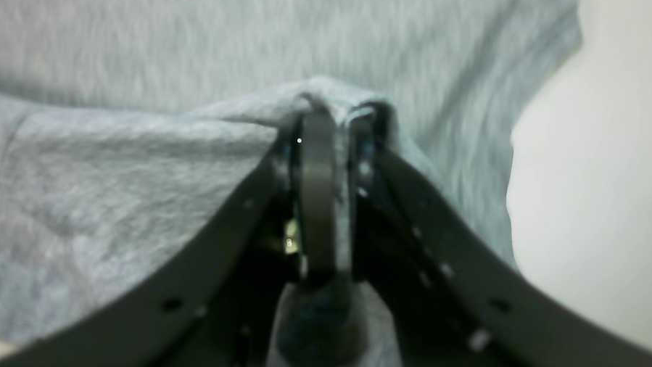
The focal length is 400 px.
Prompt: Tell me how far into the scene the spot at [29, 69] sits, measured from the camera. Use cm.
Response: Around 17.1 centimetres

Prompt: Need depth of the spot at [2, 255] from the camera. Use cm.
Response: Around 16.3 centimetres

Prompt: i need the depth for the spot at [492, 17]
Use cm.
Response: Around 17.4 centimetres

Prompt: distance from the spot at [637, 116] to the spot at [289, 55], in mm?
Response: Around 178 millimetres

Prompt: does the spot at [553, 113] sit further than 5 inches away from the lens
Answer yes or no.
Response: Yes

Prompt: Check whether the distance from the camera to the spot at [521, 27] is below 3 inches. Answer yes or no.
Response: No

